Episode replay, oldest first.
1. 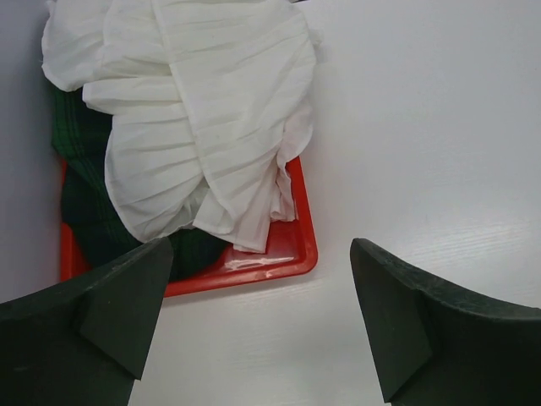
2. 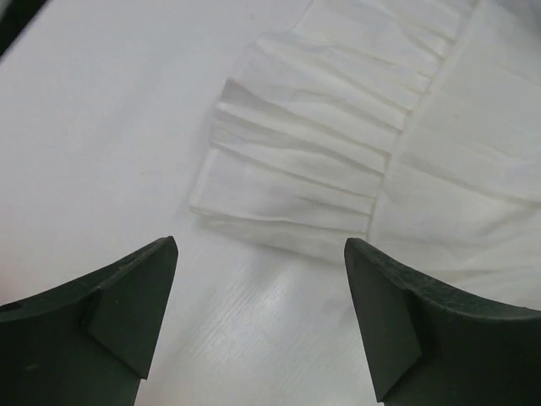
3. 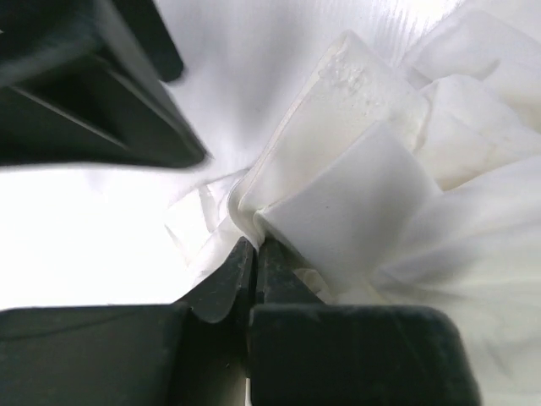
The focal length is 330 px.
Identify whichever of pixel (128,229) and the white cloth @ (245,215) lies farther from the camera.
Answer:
Pixel (128,229)
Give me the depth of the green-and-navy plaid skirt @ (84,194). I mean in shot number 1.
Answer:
About 388 mm
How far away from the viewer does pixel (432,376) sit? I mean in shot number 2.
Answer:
About 73 mm
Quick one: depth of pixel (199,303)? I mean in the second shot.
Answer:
About 290 mm
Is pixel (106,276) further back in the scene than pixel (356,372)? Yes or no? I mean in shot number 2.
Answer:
No
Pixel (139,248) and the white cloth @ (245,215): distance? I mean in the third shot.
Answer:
About 118 mm
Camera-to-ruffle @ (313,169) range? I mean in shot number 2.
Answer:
About 291 mm
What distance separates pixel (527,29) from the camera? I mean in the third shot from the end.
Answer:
About 473 mm
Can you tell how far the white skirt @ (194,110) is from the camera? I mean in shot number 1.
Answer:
About 368 mm
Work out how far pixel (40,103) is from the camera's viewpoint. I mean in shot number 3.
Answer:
About 99 mm
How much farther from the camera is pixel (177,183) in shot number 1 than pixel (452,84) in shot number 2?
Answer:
93 mm
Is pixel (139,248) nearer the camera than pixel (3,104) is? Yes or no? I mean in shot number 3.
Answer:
No
